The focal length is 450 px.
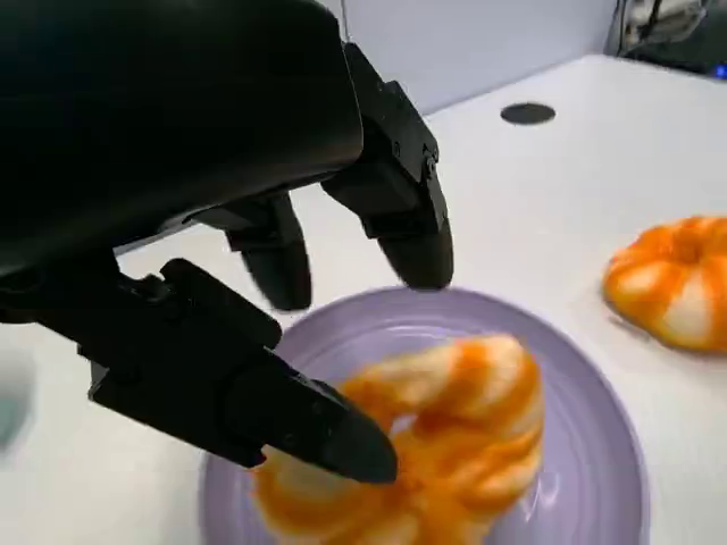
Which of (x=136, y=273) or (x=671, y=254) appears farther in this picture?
(x=136, y=273)

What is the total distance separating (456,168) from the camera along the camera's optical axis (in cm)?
42.2

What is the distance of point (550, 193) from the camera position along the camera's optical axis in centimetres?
37.4

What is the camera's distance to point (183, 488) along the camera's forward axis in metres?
0.229

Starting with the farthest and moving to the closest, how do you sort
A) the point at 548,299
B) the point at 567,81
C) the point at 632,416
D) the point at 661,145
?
the point at 567,81
the point at 661,145
the point at 548,299
the point at 632,416

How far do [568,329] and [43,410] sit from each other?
1.087ft

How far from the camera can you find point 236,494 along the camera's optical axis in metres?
0.214

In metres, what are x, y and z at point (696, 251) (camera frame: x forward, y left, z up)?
(0.258, -0.191, 0.013)

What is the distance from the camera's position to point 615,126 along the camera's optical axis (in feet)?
1.443

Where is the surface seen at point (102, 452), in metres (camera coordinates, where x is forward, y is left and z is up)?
(0.252, 0.152, -0.102)

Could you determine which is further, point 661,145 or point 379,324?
point 661,145

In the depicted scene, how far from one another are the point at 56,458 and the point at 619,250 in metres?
0.382

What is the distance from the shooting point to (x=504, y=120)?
1.562 feet

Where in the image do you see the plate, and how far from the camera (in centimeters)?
(602, 421), 21.2 centimeters

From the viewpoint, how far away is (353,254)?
1.149 feet

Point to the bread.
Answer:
(454,444)

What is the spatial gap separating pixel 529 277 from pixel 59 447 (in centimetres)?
31.1

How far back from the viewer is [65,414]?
0.274 metres

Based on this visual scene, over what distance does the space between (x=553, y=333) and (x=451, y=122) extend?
1.036ft
